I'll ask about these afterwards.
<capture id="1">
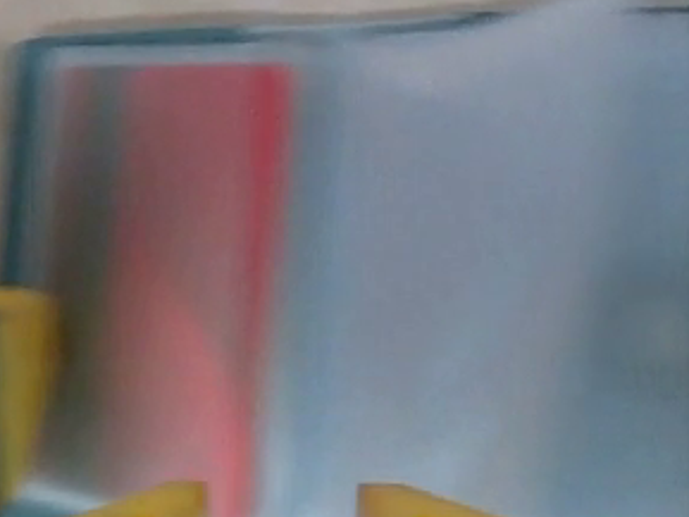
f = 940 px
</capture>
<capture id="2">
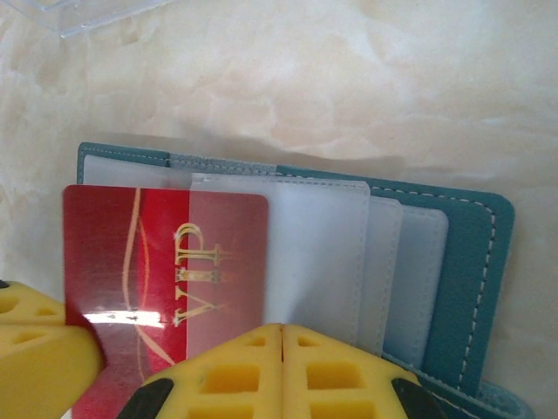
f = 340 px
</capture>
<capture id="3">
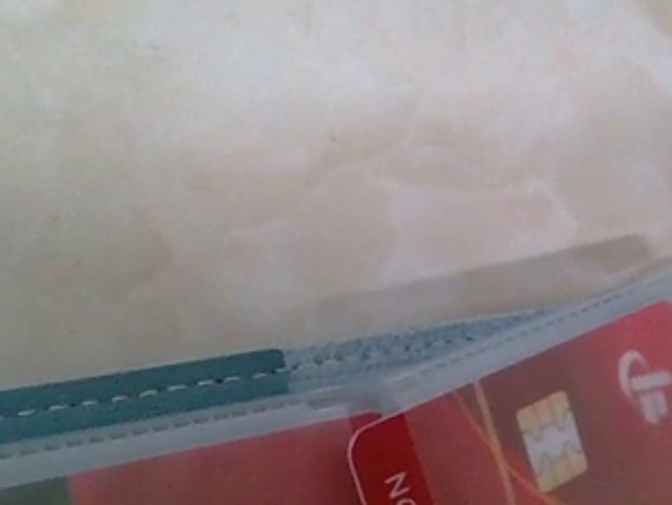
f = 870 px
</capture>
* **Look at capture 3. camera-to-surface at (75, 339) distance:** 10.1 centimetres.
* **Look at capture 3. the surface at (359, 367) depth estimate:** 11.0 centimetres.
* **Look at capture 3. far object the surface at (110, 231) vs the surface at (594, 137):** The surface at (594, 137).
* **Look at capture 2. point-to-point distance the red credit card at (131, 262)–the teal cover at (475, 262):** 8.5 centimetres.
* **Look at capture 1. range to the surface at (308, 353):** 16.7 centimetres.
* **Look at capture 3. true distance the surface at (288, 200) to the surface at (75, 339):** 3.0 centimetres.
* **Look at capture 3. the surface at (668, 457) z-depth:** 11.1 centimetres.
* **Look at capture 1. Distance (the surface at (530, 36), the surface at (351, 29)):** 3.5 centimetres.
